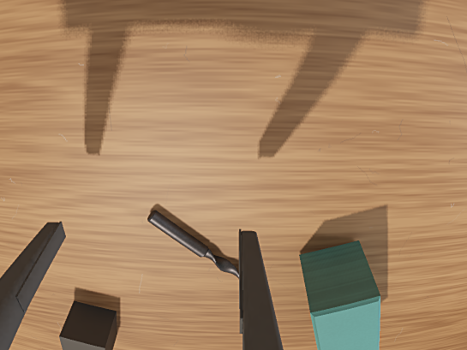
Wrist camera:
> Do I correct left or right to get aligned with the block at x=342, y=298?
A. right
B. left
A. right
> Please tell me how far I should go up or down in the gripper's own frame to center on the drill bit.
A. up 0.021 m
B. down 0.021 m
B. down 0.021 m
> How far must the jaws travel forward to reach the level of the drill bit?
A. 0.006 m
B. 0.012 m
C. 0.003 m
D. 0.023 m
D. 0.023 m
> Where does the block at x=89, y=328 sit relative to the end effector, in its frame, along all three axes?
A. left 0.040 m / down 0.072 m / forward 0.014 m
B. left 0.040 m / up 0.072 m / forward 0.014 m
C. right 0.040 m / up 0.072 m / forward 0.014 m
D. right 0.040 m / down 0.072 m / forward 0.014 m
A. left 0.040 m / down 0.072 m / forward 0.014 m
